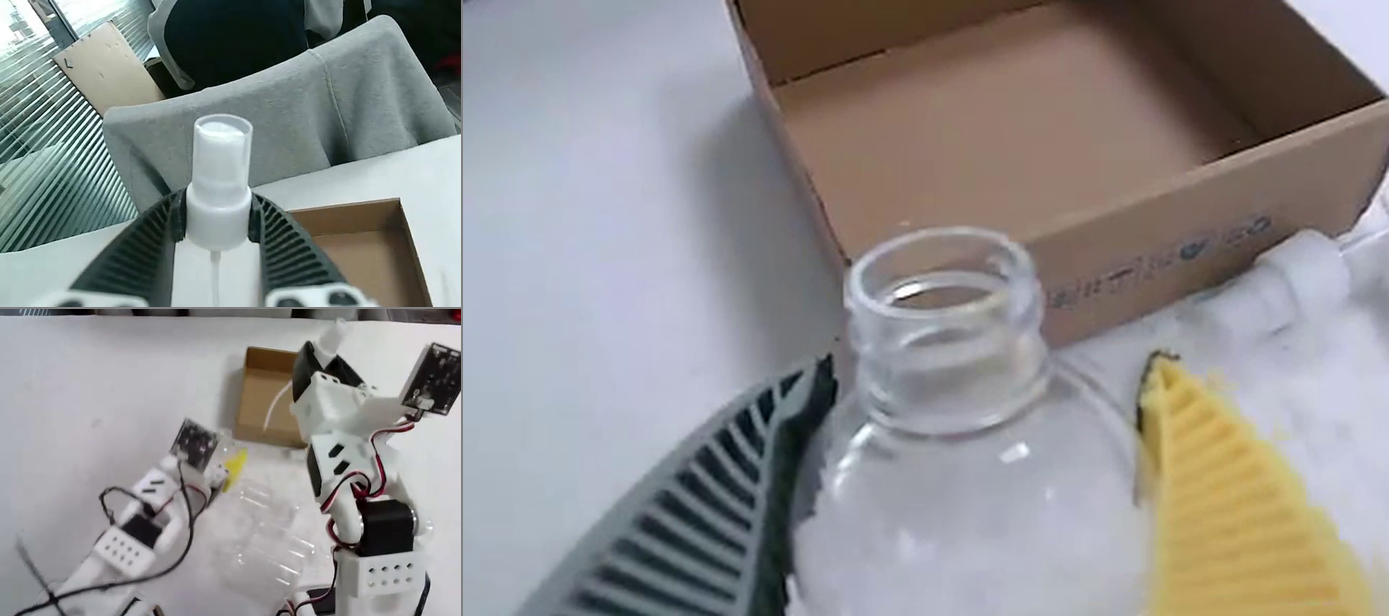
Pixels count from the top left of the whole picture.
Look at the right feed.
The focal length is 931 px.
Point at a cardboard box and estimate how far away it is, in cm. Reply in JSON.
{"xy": [1189, 232], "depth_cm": 24.9}
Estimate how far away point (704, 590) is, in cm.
9.0
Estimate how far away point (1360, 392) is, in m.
0.255
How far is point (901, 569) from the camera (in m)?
0.106
